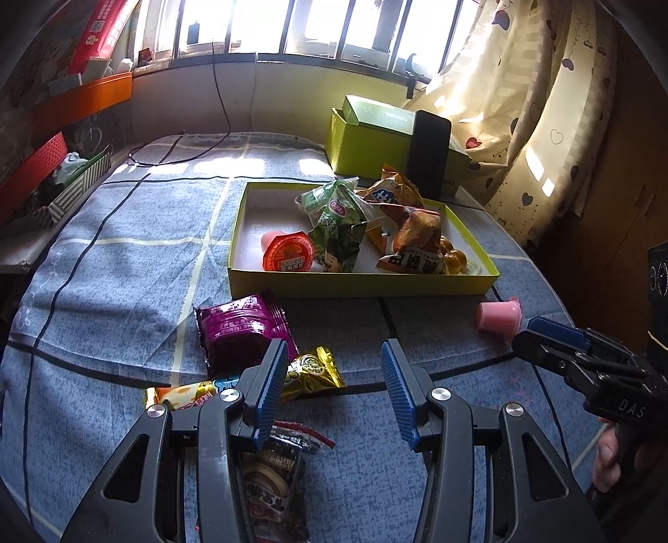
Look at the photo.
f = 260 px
The depth of the point at (318,214) is 9.4 inches.
The depth of the point at (427,231) is 8.5 inches.
The depth of the point at (415,340) is 8.2 inches.
The depth of the point at (474,433) is 2.4 inches.
The depth of the point at (262,210) is 11.6 inches.
The depth of the point at (234,404) is 2.8 inches.
